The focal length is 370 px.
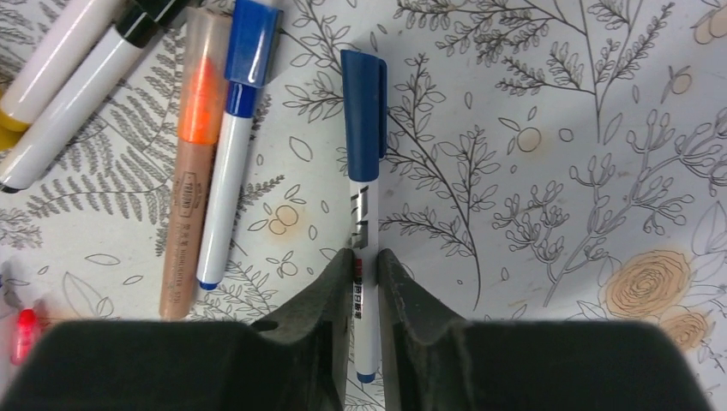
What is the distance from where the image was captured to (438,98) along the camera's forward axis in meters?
0.126

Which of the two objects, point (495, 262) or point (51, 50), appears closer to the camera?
point (51, 50)

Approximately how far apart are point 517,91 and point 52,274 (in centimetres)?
19.1

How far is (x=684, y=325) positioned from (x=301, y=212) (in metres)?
0.193

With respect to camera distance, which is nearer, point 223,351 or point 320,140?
point 223,351

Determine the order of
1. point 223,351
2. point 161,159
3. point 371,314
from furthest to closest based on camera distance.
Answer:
point 371,314
point 161,159
point 223,351

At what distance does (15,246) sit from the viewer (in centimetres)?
14.1

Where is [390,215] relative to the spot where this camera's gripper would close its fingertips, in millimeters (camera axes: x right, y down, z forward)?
(10, -16, -5)

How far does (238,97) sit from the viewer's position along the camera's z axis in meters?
0.112

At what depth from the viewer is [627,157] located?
0.458ft

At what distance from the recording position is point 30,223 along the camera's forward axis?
0.137 metres

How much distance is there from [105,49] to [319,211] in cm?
8.2

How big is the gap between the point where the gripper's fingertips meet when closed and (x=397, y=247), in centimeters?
1.4

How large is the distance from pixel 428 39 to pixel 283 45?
4.6 cm

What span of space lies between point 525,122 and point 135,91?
5.22 inches

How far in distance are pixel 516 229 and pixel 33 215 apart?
0.608 ft

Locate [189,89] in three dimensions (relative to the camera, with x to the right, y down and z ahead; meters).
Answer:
(-0.054, -0.037, 0.112)

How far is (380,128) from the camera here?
125mm

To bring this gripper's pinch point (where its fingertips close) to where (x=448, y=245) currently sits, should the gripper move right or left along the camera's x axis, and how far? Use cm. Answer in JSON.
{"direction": "right", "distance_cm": 3.4}

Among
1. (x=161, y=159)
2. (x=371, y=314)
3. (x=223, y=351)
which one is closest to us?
(x=223, y=351)

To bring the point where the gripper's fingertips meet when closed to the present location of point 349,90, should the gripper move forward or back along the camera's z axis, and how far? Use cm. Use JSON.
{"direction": "back", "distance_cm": 3.5}

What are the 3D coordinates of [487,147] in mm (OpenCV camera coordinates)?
(44, -23, 135)

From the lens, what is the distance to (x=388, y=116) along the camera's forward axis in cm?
12.8

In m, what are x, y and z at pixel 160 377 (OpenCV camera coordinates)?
(-0.018, 0.014, 0.032)

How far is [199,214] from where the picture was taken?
130mm

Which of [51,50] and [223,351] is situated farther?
[51,50]

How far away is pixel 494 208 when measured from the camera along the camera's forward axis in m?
0.146
